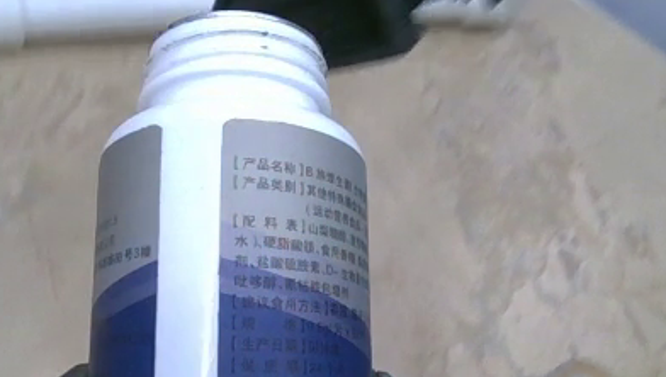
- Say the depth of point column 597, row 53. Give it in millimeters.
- Depth: 617 mm.
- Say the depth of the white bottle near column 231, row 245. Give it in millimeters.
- Depth: 113 mm.
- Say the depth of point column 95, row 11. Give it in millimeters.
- Depth: 410 mm.
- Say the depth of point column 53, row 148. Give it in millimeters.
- Depth: 375 mm.
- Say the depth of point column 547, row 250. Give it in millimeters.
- Depth: 463 mm.
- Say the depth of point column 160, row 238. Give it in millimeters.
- Depth: 114 mm.
